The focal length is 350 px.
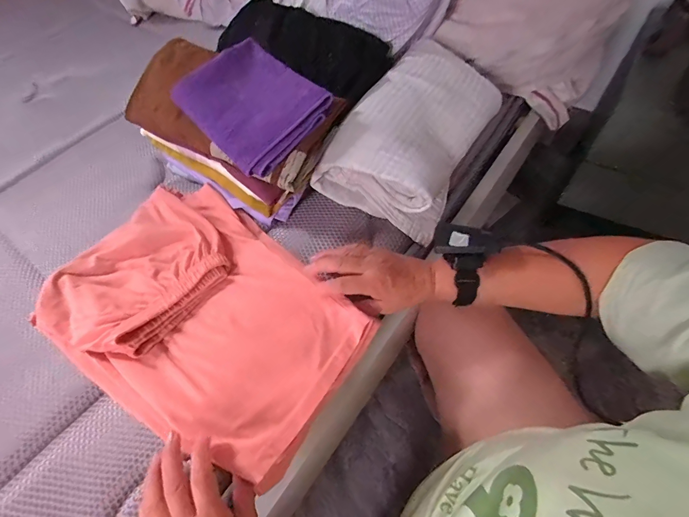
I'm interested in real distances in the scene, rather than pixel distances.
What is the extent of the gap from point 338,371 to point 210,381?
14.0 cm

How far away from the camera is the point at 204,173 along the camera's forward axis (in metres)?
0.50

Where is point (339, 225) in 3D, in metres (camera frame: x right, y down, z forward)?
(-0.008, -0.046, 0.489)

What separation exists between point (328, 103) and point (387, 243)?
194 mm

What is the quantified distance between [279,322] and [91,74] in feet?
2.36

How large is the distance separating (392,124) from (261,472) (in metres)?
0.42

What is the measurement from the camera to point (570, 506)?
0.24 m

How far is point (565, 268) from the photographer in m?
0.36

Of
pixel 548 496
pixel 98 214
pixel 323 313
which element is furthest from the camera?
pixel 98 214

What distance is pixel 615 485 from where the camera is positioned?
0.744ft

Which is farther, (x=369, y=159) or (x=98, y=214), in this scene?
(x=98, y=214)

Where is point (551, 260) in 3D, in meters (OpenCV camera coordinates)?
(0.216, 0.002, 0.364)

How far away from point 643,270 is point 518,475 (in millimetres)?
209

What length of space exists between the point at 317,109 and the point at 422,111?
0.15 meters

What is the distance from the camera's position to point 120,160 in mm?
564

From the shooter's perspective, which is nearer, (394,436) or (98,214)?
(98,214)

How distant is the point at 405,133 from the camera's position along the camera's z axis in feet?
1.47

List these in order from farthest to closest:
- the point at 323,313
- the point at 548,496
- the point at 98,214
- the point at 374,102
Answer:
the point at 98,214 → the point at 374,102 → the point at 323,313 → the point at 548,496

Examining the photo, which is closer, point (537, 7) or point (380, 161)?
point (380, 161)

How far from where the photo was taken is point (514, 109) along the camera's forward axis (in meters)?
0.61

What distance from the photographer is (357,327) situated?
40.6 cm

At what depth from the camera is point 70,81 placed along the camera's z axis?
0.72 metres

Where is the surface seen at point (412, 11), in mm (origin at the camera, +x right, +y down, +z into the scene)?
(91, -330, 466)
